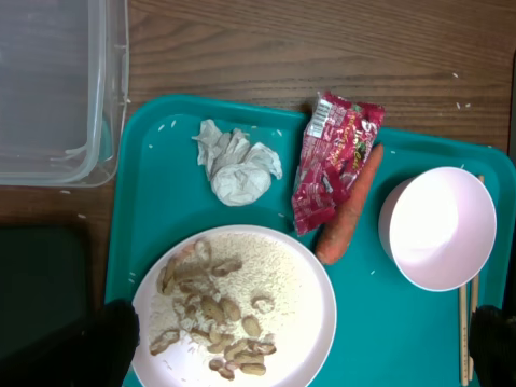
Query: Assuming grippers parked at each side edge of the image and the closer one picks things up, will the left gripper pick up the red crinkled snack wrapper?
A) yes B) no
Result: B
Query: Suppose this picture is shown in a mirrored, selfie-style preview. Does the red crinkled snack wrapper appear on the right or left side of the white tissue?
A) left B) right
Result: A
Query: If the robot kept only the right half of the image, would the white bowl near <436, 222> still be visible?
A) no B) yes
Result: B
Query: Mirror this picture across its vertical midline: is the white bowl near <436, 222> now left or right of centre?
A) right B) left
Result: B
